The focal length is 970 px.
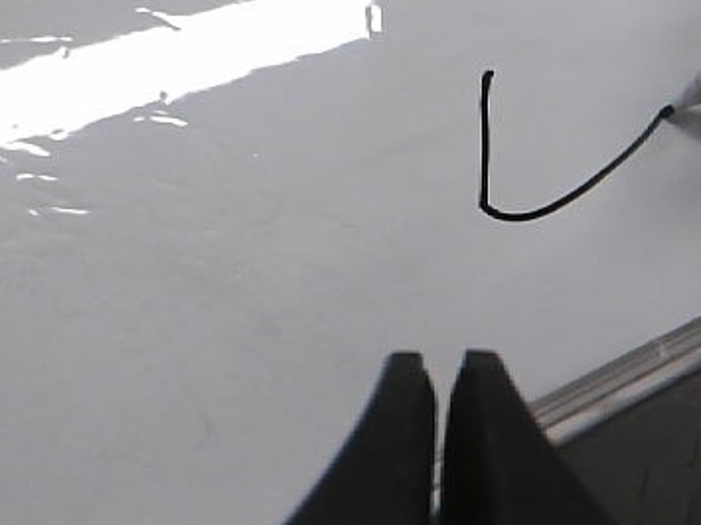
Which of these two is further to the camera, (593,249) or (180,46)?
(593,249)

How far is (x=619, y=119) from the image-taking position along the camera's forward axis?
44.9 centimetres

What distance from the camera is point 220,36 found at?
395mm

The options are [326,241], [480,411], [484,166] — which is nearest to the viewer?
[480,411]

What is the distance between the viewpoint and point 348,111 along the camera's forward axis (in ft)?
1.327

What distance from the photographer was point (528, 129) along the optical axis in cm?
43.0

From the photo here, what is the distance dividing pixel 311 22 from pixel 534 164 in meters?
0.116

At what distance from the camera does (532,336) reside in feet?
1.314

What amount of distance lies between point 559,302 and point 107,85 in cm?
20.2

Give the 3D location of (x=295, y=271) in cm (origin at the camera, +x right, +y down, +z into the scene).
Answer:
(-2.1, 0.3, 37.8)

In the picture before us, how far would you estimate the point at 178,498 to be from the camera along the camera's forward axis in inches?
13.59

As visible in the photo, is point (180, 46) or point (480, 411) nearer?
point (480, 411)

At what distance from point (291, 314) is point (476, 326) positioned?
0.076 metres

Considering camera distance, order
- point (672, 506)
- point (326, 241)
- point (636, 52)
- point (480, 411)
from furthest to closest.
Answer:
point (672, 506), point (636, 52), point (326, 241), point (480, 411)

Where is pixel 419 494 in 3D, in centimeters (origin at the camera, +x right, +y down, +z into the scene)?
(0.6, 1.9, 8.4)

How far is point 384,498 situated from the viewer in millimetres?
83

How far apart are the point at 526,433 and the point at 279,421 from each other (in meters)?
0.274

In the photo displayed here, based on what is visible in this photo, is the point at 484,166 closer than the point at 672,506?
Yes

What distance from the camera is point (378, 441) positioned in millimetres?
92

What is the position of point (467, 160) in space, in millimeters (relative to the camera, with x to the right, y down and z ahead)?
(50, -44, 416)

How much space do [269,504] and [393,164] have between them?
14.0 centimetres

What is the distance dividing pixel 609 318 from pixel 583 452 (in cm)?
9.5

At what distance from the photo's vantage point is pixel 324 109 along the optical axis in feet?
1.317
